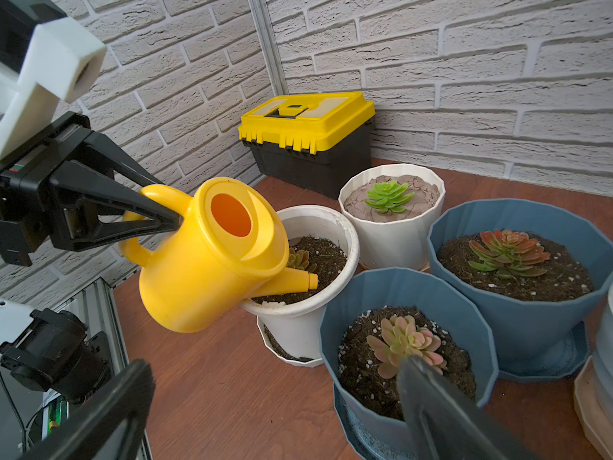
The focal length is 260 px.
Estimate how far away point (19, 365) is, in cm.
35.8
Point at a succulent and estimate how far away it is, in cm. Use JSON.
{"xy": [411, 340], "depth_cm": 23.3}
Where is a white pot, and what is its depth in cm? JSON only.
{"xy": [393, 242], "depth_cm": 34.5}
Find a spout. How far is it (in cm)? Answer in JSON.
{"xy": [294, 280], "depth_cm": 27.5}
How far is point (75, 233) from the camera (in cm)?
19.8
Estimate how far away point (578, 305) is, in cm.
19.9
